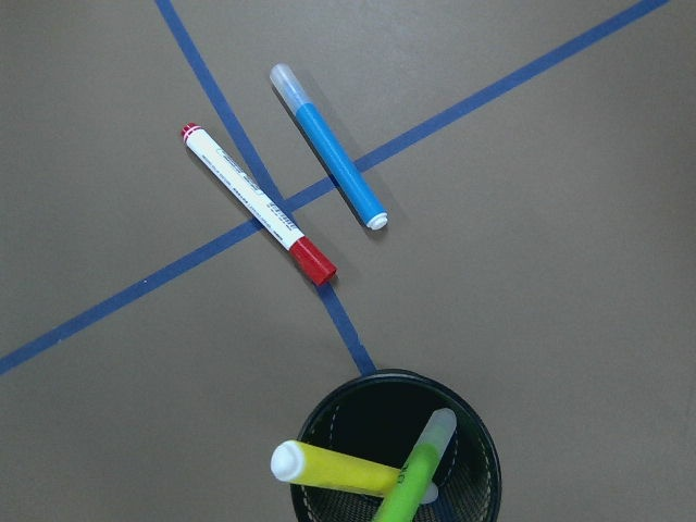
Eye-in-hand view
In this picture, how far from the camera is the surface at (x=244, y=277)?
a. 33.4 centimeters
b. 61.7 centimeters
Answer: a. 33.4 centimeters
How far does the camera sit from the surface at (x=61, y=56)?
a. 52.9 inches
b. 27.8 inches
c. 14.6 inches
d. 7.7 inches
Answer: c. 14.6 inches
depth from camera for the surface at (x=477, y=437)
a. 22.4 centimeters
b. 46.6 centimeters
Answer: a. 22.4 centimeters
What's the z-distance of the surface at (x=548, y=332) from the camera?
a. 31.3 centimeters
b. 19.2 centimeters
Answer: a. 31.3 centimeters
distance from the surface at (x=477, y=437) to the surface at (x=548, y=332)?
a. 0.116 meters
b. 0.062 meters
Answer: a. 0.116 meters
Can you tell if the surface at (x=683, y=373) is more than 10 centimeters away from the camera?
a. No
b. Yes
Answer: b. Yes
